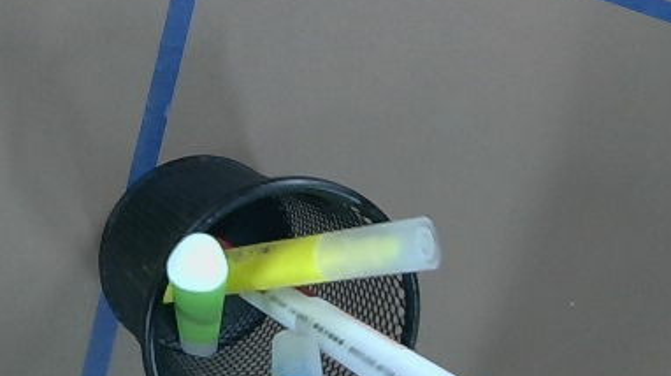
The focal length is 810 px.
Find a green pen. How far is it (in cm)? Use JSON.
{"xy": [197, 260], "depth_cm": 21.0}
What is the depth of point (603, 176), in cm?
39.9
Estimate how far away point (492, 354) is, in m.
0.387
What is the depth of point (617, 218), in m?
0.404
